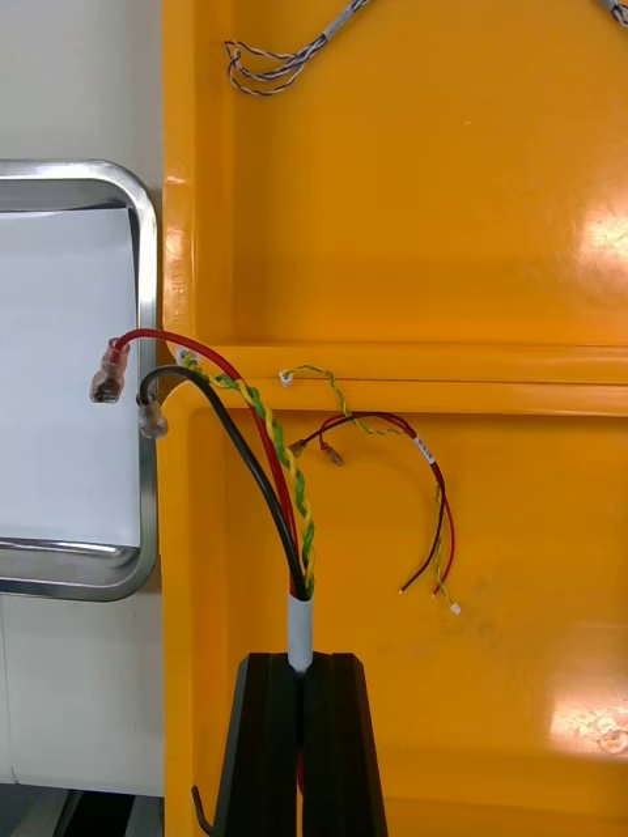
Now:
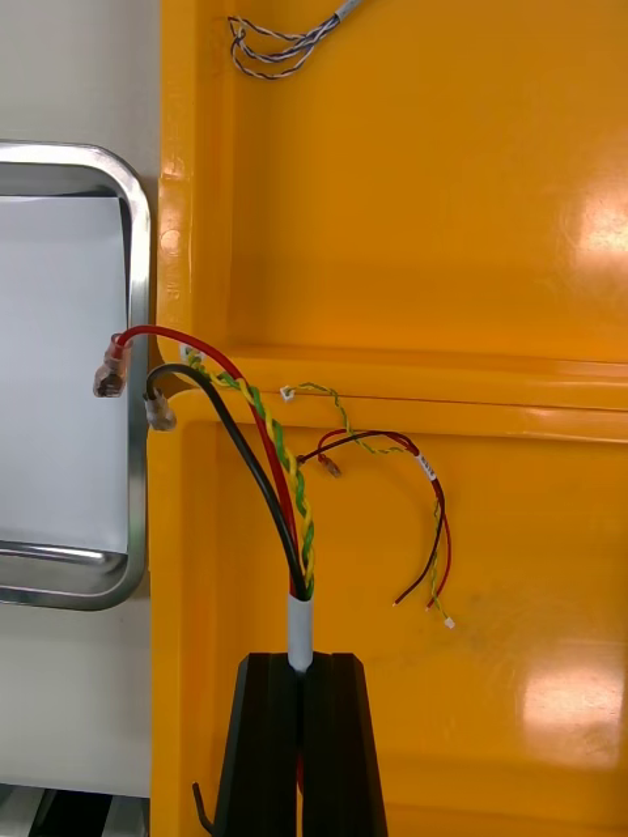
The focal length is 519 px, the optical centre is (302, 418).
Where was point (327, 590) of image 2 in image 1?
[334, 579]
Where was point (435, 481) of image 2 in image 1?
[433, 465]
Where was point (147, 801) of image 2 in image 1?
[162, 800]
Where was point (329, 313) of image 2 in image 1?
[326, 308]
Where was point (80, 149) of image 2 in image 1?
[90, 165]
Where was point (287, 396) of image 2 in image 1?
[285, 380]
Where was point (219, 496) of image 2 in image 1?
[227, 488]
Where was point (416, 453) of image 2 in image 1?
[413, 435]
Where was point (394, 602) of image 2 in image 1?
[400, 589]
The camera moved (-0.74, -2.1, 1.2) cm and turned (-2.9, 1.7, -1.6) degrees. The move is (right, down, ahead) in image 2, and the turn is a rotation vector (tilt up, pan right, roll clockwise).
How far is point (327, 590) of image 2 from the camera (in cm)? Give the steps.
Same point in image 1: (334, 579)
Lens distortion: small
Corrected for the turn = (334, 579) rotated by (2.9, -1.7, 1.6) degrees = (314, 551)
Disparity in y = 551 - 590 = -39 px
Pixels from centre = 551 - 418 = 133 px
Depth = (focal length * move down - pixels from centre * move ahead) / disparity = (519 * (-2.1) - 133 * 1.2) / (-39) = (-1089.9 - 159.6) / (-39) = -1249.5 / (-39) = 32.0 cm
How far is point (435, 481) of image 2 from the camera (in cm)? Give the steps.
Same point in image 1: (433, 465)
Lens distortion: small
Corrected for the turn = (433, 465) rotated by (2.9, -1.7, 1.6) degrees = (415, 442)
Disparity in y = 442 - 481 = -39 px
Pixels from centre = 442 - 418 = 24 px
Depth = (focal length * move down - pixels from centre * move ahead) / disparity = (519 * (-2.1) - 24 * 1.2) / (-39) = (-1089.9 - 28.8) / (-39) = -1118.7 / (-39) = 28.7 cm
